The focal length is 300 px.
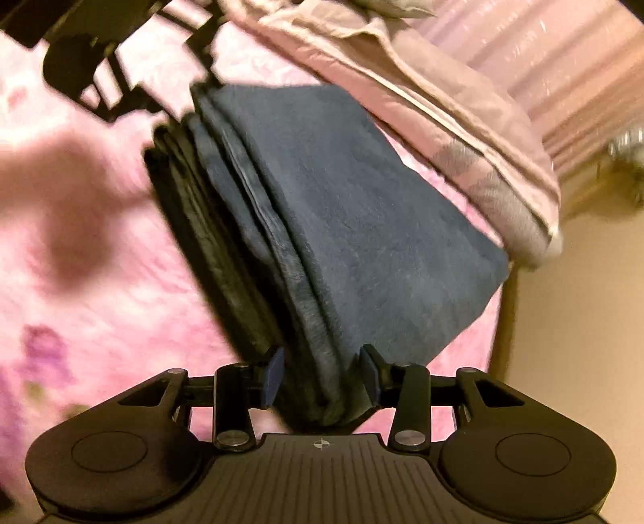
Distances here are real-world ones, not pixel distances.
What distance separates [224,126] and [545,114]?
137.5cm

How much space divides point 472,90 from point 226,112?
0.559 m

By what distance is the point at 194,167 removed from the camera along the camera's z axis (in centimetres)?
22.9

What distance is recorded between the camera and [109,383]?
0.186 meters

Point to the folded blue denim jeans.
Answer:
(362, 225)

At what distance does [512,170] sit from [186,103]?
0.626m

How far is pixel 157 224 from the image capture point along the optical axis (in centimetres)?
26.0

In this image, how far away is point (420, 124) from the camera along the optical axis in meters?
0.500

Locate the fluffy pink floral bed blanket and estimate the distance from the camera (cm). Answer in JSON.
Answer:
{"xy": [81, 314], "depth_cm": 19.4}

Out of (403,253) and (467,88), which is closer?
(403,253)

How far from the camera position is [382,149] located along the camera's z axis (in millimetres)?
309

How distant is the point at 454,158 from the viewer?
526 mm

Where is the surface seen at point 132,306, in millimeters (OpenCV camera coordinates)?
(-161, 28, 222)

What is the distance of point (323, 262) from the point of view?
0.192 metres

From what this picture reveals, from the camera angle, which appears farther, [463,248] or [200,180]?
[463,248]

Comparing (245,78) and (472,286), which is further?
(245,78)

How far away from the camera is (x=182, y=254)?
0.858 ft

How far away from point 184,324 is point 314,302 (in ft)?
0.426

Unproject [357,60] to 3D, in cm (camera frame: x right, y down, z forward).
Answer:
(7.6, -39.7, 43.8)
